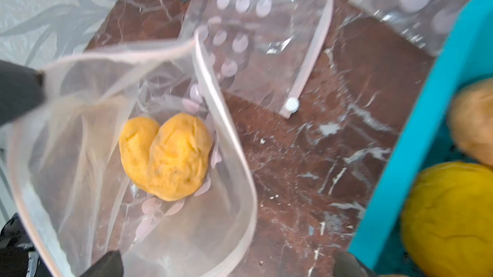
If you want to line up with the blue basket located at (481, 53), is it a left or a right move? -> Right
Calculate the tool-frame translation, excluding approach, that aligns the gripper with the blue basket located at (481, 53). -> Right 7.5 in; up 2.5 in
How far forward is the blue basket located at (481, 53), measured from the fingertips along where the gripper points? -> 4.5 in
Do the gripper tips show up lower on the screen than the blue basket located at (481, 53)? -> Yes
